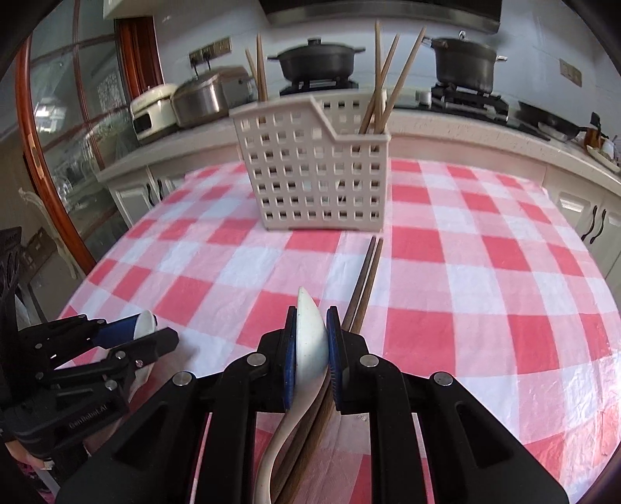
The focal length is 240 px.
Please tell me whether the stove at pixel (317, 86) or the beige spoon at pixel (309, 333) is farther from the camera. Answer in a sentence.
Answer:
I think the stove.
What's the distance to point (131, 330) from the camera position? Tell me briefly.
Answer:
Approximately 14.2 cm.
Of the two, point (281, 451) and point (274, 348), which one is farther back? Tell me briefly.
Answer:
point (281, 451)
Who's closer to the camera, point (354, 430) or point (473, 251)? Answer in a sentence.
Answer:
The nearer one is point (354, 430).
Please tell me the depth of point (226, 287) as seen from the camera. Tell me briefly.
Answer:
About 22.6 cm.
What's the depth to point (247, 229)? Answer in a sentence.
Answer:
Point (247, 229) sits about 29.9 cm away.
